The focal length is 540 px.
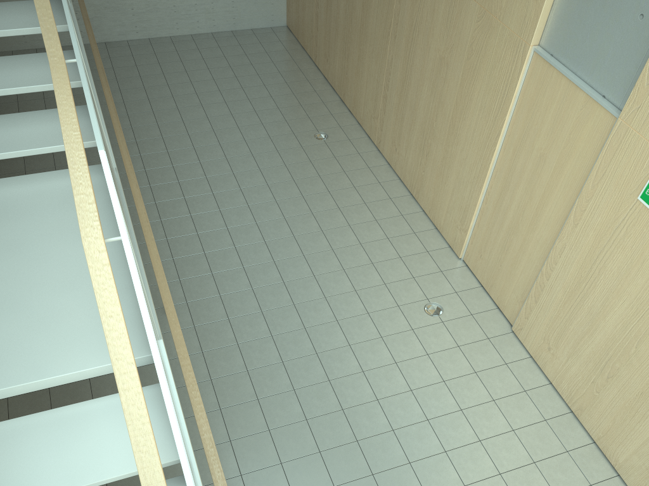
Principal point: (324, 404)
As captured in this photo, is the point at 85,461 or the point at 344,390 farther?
the point at 344,390

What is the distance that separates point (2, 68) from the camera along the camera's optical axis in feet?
12.2

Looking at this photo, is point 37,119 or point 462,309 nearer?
point 37,119

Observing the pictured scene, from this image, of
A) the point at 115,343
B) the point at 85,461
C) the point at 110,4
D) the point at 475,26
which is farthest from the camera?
the point at 110,4

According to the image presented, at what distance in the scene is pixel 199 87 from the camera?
7.46 meters

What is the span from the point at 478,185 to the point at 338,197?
5.77 ft

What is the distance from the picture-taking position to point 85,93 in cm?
211

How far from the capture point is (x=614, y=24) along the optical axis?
344cm

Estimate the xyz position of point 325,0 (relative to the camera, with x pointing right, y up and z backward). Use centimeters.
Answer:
(1, 536, -715)

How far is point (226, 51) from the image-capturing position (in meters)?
8.11

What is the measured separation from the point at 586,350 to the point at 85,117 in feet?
13.5

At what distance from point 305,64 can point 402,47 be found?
2.89m

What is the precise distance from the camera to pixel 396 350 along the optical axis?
495 cm

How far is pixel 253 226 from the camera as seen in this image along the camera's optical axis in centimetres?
583

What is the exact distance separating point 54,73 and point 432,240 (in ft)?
13.2

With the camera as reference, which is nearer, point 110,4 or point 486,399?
point 486,399

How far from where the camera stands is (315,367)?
478 cm

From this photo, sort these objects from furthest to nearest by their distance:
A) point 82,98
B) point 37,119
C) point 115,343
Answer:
point 82,98 > point 37,119 > point 115,343

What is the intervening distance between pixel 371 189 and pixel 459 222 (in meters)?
1.33

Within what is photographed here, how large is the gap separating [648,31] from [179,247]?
421 cm

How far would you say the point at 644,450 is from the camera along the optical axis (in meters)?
4.01

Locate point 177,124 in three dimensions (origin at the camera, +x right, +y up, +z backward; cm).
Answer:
(-188, 359, -690)

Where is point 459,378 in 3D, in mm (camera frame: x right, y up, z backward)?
(1201, 225, -4800)
